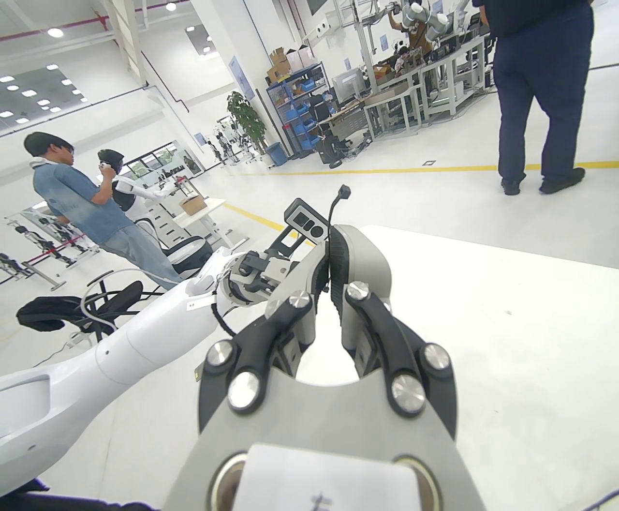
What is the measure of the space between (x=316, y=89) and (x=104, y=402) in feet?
18.058

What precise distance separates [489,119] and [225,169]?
253.81 inches

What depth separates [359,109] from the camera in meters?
3.983

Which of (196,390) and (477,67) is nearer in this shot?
(196,390)

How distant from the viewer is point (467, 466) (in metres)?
0.304

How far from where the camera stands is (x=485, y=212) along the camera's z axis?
159.8cm

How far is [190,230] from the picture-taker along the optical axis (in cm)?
326.7

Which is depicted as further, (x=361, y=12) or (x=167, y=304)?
(x=361, y=12)

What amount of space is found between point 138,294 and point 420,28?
15.382 feet

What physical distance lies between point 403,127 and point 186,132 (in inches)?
226.15

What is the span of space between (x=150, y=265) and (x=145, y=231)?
48.5 centimetres

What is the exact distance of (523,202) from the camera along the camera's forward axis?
153.2 centimetres

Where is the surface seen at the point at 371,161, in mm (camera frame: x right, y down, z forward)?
(674, -1195, 3338)

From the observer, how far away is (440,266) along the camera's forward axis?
0.582m

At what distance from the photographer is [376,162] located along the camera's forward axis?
3.231 metres

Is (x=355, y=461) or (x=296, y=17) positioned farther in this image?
(x=296, y=17)

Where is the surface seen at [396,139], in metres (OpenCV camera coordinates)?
(1.178, -1.726, 3.712)

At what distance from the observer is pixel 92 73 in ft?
15.930

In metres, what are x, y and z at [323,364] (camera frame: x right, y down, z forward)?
(-0.010, 0.290, 0.498)

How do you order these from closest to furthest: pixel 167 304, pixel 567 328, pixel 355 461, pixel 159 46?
pixel 355 461, pixel 167 304, pixel 567 328, pixel 159 46

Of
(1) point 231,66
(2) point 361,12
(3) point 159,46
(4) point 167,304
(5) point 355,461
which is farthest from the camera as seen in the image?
(3) point 159,46

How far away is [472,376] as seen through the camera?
37.9 centimetres

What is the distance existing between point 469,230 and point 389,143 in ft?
8.739
